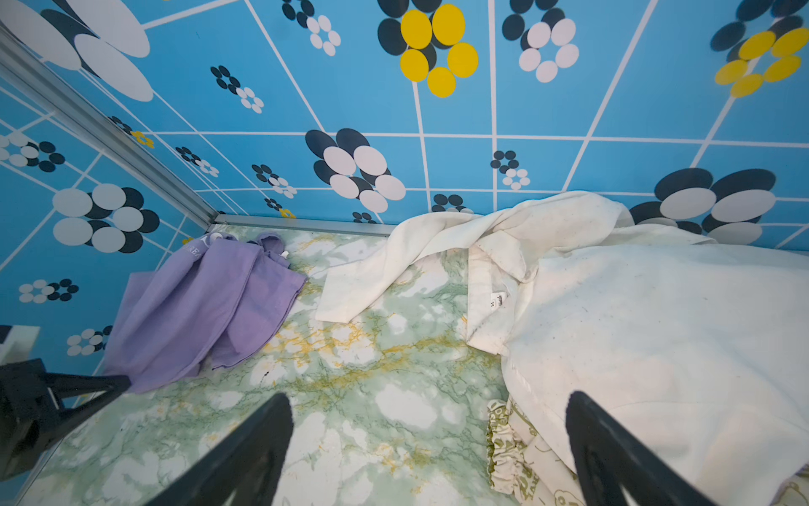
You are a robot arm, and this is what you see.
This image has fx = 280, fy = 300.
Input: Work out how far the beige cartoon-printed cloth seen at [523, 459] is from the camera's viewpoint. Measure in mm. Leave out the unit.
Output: 293
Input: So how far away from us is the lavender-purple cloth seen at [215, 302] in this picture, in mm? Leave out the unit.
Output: 438
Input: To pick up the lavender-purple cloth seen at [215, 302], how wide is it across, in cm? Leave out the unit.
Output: 18.3
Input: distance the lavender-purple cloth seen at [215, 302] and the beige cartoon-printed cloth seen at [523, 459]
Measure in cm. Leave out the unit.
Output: 47.1
